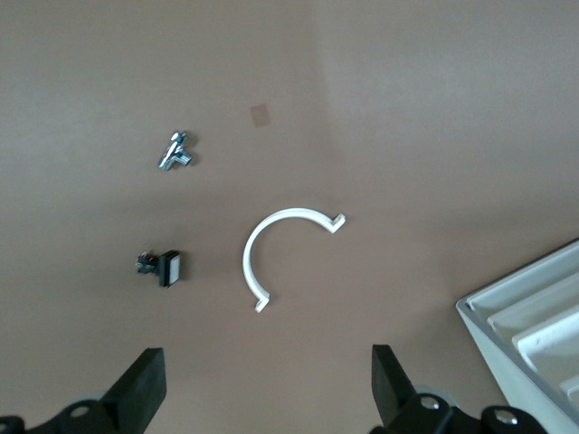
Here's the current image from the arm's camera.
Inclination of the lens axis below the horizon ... 78°
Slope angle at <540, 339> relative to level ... 3°
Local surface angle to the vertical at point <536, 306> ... 31°
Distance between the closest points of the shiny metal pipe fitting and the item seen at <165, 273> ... 124 mm
